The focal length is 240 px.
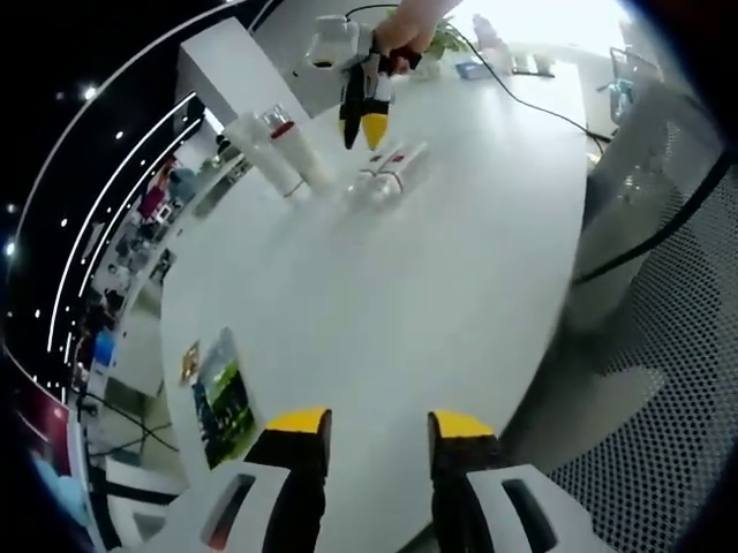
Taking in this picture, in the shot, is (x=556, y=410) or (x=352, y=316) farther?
(x=352, y=316)

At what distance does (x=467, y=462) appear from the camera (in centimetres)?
6.6

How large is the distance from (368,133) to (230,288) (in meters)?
0.302

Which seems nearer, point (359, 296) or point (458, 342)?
point (458, 342)

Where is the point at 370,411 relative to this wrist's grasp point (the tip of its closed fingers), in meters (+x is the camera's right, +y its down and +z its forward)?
(-0.004, 0.026, 0.031)

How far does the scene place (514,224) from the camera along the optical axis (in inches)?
7.15

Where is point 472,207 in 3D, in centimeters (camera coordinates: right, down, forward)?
(8.7, -8.9, 21.0)

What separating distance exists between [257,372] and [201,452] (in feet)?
0.505

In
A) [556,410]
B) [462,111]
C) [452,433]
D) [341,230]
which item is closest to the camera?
[452,433]

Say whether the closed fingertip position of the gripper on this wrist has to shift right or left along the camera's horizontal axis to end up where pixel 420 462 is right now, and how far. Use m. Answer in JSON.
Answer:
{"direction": "right", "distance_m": 0.027}

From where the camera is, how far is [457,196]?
0.741 ft

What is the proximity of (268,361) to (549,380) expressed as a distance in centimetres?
23.8

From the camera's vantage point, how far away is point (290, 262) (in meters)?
0.287

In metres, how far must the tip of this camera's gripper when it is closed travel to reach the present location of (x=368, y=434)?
0.046

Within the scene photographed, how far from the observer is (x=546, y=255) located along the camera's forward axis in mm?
156

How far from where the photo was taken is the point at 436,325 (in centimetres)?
16.8

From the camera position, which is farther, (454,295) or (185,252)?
(185,252)

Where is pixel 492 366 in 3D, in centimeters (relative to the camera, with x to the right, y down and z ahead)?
(7.0, 4.1, 13.8)

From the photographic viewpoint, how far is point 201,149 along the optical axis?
3.395 meters

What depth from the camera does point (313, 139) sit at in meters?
0.623

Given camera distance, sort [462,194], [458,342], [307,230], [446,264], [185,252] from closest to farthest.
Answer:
[458,342], [446,264], [462,194], [307,230], [185,252]

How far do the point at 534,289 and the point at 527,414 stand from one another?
8.5 cm

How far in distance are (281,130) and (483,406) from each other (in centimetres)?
40.2

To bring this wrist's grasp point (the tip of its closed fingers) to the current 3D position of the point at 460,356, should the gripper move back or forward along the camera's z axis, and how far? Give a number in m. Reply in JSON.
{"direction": "forward", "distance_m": 0.026}

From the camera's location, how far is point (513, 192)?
0.652ft

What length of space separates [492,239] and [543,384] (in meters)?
0.121

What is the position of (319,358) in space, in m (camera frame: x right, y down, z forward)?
(-0.051, 0.048, 0.195)
